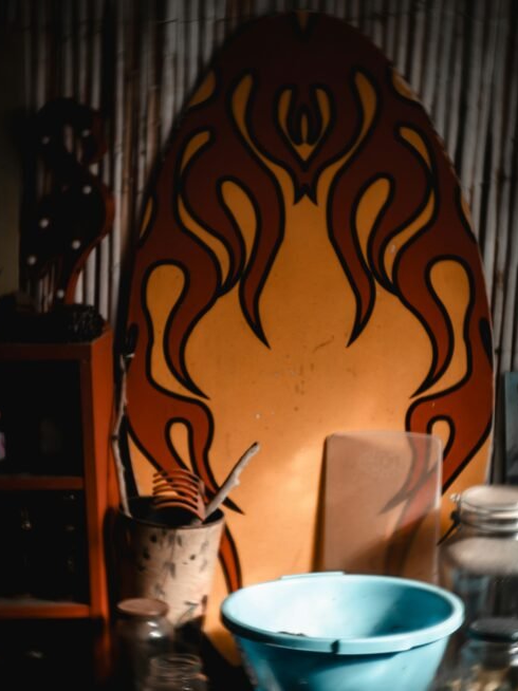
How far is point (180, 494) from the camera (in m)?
2.28
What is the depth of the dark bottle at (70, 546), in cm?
218.8
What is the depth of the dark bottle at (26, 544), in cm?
220.5
